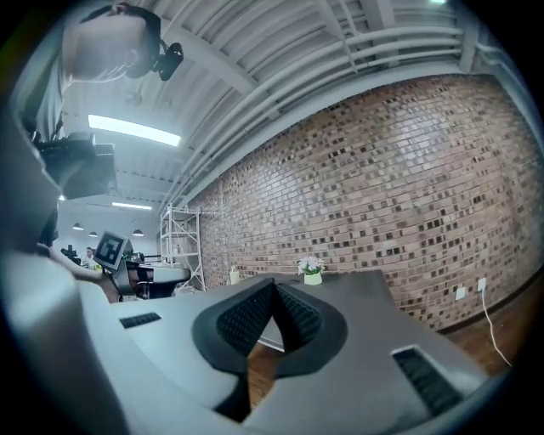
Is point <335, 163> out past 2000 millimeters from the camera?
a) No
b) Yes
a)
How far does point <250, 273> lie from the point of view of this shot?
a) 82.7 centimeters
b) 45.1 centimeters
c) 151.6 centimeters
c)
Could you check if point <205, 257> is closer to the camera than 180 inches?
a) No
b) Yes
b)
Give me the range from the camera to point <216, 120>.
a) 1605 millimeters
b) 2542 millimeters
a)
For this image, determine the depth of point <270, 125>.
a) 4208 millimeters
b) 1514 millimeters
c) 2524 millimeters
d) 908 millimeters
b)
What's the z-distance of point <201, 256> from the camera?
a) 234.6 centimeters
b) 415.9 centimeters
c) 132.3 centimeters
a)
